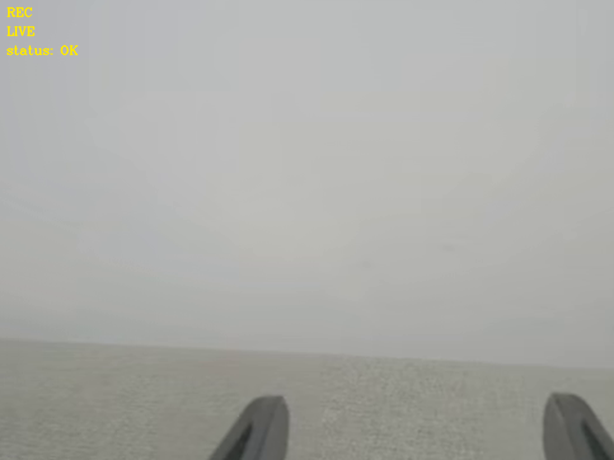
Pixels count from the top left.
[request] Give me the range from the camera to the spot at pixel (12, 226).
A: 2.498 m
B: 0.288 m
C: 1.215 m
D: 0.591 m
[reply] D
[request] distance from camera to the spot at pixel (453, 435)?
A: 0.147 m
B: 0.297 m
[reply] B
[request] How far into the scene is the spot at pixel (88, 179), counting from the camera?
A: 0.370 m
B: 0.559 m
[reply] B
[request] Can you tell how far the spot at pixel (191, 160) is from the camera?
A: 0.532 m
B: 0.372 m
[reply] A
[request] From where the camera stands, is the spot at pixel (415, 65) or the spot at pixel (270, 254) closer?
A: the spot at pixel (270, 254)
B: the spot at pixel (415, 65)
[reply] B
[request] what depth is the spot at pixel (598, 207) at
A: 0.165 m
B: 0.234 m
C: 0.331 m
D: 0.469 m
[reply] D
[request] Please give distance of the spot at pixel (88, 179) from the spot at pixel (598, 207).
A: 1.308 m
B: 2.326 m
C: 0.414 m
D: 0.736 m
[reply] C
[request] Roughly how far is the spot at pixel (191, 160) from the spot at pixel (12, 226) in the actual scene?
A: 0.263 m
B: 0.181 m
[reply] B
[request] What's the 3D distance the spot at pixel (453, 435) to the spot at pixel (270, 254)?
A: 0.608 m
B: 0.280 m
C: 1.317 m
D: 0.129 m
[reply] B
